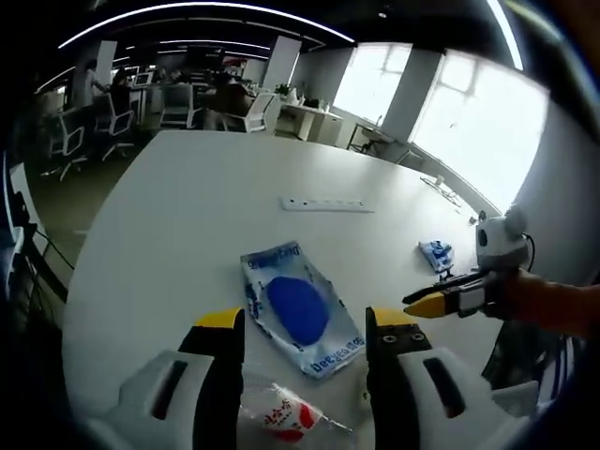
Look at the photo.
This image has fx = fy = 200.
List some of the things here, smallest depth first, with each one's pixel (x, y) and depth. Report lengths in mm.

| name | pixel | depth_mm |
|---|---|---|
| white desk | [162, 252] | 259 |
| crumpled blue white wrapper | [295, 306] | 261 |
| crumpled blue white wrapper | [440, 254] | 467 |
| white power strip | [289, 203] | 478 |
| office chair | [179, 109] | 1694 |
| office chair | [254, 120] | 2136 |
| green potted plant | [283, 89] | 2885 |
| white desk | [313, 125] | 3372 |

